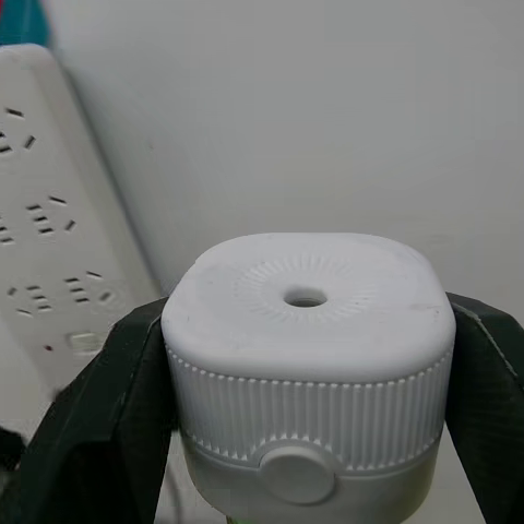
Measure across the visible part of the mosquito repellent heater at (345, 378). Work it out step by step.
True size ≈ 4.8 cm
Opposite edges: (174, 378), (448, 378)
Size in the image = 448 - 174 = 274 px
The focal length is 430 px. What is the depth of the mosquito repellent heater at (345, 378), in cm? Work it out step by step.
Depth = focal length · true size / size in the image = 430 · 4.8 / 274 = 7.5 cm
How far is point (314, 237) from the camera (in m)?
0.111
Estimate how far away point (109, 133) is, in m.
0.212
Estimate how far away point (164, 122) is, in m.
0.202
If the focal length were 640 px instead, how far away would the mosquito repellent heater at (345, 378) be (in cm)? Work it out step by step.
Depth = focal length · true size / size in the image = 640 · 4.8 / 274 = 11.2 cm
